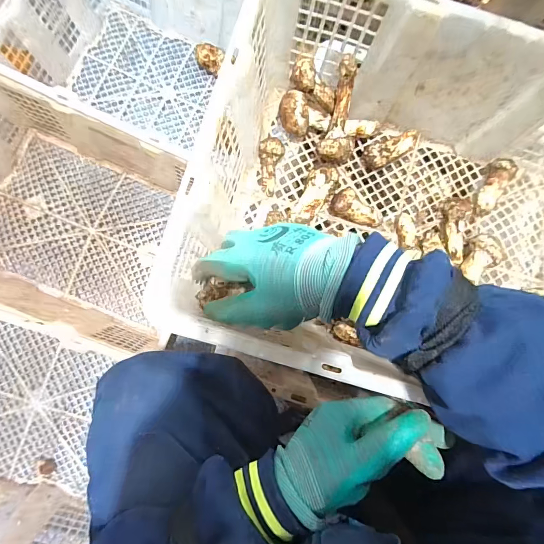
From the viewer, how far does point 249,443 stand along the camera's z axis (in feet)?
1.11

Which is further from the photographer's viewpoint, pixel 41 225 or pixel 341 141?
pixel 41 225

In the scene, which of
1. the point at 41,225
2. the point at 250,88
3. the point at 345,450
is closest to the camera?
the point at 345,450

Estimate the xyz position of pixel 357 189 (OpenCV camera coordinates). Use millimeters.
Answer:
(114, -110, 479)

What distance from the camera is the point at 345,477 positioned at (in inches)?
9.99

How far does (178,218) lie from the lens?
29.5 centimetres

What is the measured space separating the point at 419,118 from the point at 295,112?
0.537 feet

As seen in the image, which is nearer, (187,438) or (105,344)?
(187,438)

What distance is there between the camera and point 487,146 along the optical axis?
0.47 metres

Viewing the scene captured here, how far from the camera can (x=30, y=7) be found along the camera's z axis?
2.031ft

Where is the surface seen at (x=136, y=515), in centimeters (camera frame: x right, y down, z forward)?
(-10.4, 18.6, 27.4)

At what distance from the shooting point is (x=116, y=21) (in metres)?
0.76

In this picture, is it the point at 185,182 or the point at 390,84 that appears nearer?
the point at 185,182

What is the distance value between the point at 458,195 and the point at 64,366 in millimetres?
759

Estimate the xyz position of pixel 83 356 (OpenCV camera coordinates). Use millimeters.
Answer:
(-382, 171, 730)

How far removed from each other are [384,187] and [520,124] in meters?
0.17

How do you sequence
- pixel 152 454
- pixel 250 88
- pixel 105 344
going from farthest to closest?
pixel 105 344, pixel 250 88, pixel 152 454

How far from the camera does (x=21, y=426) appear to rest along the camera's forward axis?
685 mm

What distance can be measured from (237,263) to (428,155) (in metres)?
0.34

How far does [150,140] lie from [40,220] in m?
0.31

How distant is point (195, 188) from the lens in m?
0.30

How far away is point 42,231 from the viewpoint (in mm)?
719

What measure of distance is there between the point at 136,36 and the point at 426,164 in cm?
67.2
